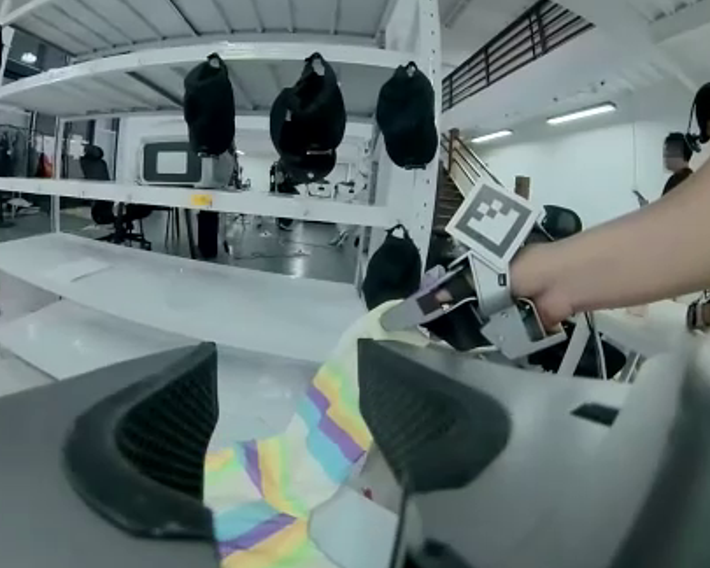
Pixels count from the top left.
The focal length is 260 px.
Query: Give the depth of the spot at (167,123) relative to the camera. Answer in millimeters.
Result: Looks like 3769 millimeters.
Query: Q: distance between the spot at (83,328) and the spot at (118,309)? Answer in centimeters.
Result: roughly 81.1 centimeters
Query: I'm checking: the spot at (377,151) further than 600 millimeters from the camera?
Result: yes
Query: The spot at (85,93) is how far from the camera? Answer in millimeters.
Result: Somewhere near 523 millimeters.
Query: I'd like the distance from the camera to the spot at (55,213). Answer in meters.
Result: About 0.929 meters from the camera.
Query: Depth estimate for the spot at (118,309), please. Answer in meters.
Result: It's about 0.662 meters away.
